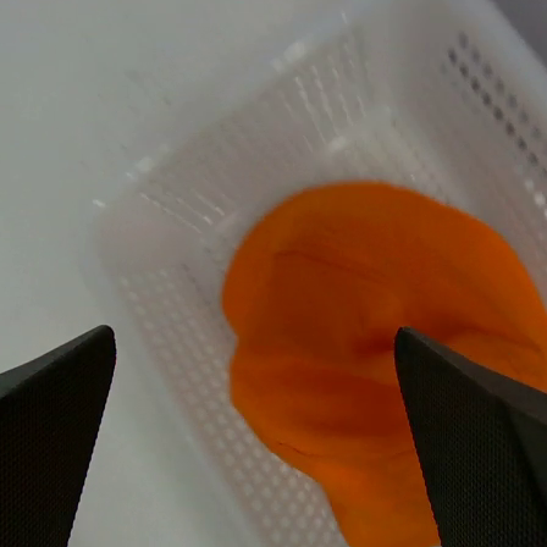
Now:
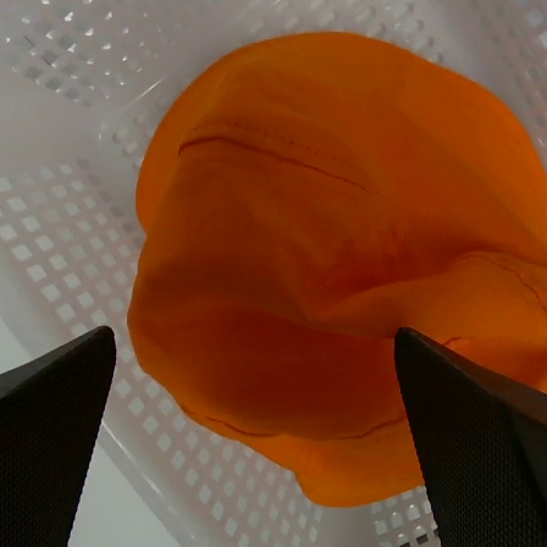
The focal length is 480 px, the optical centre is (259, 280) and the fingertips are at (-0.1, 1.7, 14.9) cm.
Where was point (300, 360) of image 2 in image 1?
[348, 402]
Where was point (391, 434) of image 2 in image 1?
[413, 460]
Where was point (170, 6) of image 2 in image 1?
[257, 163]
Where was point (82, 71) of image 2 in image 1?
[196, 205]
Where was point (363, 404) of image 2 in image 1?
[392, 435]
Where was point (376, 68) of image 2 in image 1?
[398, 209]
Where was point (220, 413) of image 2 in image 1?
[287, 437]
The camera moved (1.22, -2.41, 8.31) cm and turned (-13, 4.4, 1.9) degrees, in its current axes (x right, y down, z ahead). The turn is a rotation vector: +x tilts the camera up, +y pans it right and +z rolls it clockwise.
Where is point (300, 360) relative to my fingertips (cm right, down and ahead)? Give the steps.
In image 1: (348, 402)
Lens distortion: small
Without the rotation = (348, 402) rotated by (13, -4.4, -1.9) degrees = (310, 288)
Shift in y = 288 − 360 = -72 px
Pixels from centre = 288 − 280 = 8 px
Depth = (focal length × move down − pixels from centre × move ahead) ÷ shift = (480 × (-2.41) − 8 × 8.31) ÷ (-72) = (-1156.8 − 66.48) ÷ (-72) = -1223.28 ÷ (-72) = 17.0 cm
Right of the camera = (x − centre x) × depth ÷ focal length = (300 − 259) × 17.0 ÷ 480 = 1.5 cm
Down from the camera = (y − centre y) × depth ÷ focal length = (360 − 280) × 17.0 ÷ 480 = 2.8 cm
Offset = (right, down, depth) − fingertips = (1.5, 2.8, 17.0) − (-0.1, 1.7, 14.9) = (1.6, 1.1, 2.1) cm
Between the fingers? no
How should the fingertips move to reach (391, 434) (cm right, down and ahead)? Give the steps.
In image 1: (413, 460)
Lens distortion: small
Without the rotation = (413, 460) rotated by (13, -4.4, -1.9) degrees = (370, 337)
Shift in y = 337 − 434 = -97 px
Pixels from centre = 337 − 280 = 57 px
Depth = (focal length × move down − pixels from centre × move ahead) ÷ shift = (480 × (-2.41) − 57 × 8.31) ÷ (-97) = (-1156.8 − 473.67) ÷ (-97) = -1630.47 ÷ (-97) = 16.8 cm
Right of the camera = (x − centre x) × depth ÷ focal length = (391 − 259) × 16.8 ÷ 480 = 4.6 cm
Down from the camera = (y − centre y) × depth ÷ focal length = (434 − 280) × 16.8 ÷ 480 = 5.4 cm
Offset = (right, down, depth) − fingertips = (4.6, 5.4, 16.8) − (-0.1, 1.7, 14.9) = (4.7, 3.7, 1.9) cm
Between the fingers? no
